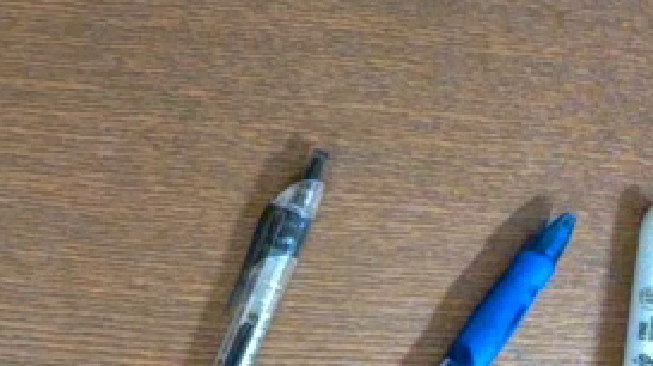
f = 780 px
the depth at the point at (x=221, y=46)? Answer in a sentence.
The depth of the point at (x=221, y=46) is 9.4 in.
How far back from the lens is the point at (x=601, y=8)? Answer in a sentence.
The point at (x=601, y=8) appears at a camera distance of 10.5 in.
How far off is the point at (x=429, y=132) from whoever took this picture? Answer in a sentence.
The distance between the lens and the point at (x=429, y=132) is 9.9 in.
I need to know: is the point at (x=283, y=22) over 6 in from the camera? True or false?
True
